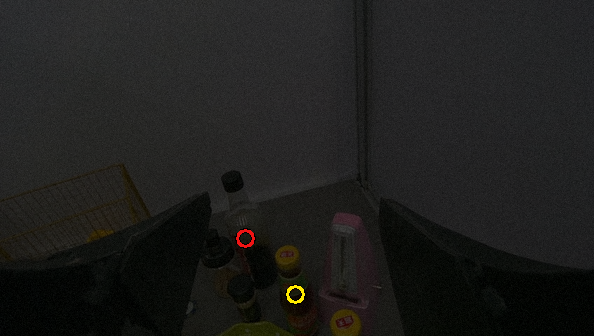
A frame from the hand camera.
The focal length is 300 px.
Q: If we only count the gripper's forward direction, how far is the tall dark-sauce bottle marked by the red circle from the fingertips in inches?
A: Close to 5.8 inches.
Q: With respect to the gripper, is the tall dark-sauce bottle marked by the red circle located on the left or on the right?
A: Confirmed: left.
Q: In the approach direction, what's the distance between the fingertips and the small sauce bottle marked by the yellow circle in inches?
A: Still 1.9 inches.
